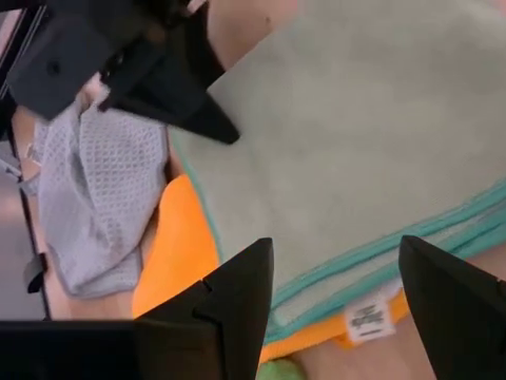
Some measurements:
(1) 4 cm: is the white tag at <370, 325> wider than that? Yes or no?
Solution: No
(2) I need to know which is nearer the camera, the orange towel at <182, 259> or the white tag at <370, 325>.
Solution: The white tag
